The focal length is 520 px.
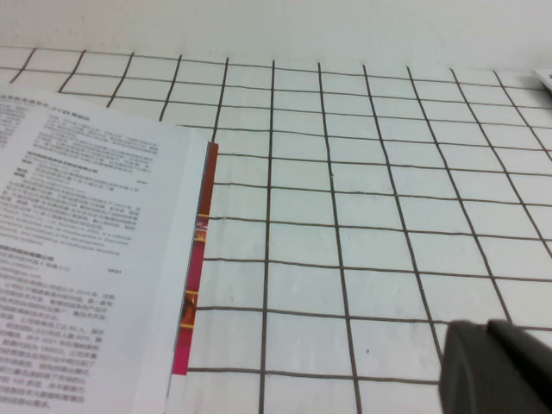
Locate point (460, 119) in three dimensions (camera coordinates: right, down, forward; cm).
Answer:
(17.6, -9.4, 49.9)

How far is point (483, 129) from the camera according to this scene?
48.8 cm

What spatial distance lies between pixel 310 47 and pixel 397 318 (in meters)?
0.341

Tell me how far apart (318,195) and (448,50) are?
0.914 ft

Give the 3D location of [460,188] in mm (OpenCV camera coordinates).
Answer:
(147, -24, 416)

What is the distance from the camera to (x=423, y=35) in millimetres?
549

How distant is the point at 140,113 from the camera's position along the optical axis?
459 mm

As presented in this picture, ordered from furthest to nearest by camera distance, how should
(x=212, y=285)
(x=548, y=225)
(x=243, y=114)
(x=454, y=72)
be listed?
(x=454, y=72) > (x=243, y=114) > (x=548, y=225) > (x=212, y=285)

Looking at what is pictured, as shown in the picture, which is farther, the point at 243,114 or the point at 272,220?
the point at 243,114

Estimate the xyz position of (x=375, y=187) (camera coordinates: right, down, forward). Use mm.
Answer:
(79, -24, 407)

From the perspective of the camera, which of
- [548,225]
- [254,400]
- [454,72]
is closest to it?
[254,400]

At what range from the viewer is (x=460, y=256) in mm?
357

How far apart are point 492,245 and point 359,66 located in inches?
10.80

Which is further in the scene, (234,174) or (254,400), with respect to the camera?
(234,174)

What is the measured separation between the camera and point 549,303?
333 mm

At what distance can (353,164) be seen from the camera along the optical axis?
42.9 cm

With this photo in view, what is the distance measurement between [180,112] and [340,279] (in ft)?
0.748

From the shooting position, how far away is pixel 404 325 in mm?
308

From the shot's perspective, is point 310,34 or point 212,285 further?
point 310,34

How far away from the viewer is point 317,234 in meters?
0.361

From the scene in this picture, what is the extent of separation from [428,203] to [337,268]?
106mm

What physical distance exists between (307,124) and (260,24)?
136mm

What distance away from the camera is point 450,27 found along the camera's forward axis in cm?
54.4
